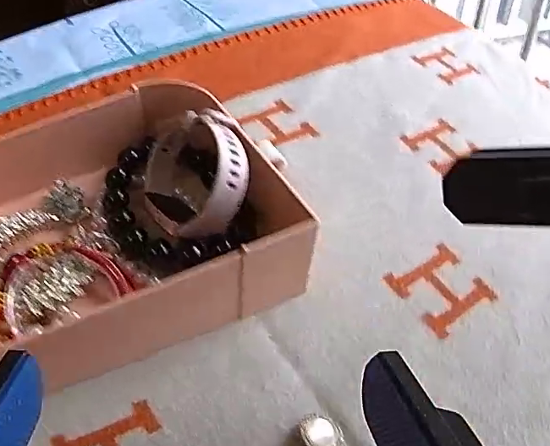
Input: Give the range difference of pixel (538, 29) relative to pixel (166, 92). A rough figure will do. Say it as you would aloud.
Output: four hundred seventy-two millimetres
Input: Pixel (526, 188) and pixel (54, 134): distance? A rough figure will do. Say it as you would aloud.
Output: two hundred thirty-five millimetres
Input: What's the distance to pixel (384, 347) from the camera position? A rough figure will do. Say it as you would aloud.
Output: two hundred thirty-four millimetres
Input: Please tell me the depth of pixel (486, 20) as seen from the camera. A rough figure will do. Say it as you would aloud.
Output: eight hundred forty-five millimetres
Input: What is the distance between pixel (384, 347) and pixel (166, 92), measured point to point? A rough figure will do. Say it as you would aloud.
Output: one hundred seventy-eight millimetres
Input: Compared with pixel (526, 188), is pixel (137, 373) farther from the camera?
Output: yes
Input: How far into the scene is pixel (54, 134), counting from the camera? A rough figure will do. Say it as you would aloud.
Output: two hundred sixty-three millimetres
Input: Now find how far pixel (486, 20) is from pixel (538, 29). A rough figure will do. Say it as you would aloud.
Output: one hundred sixteen millimetres
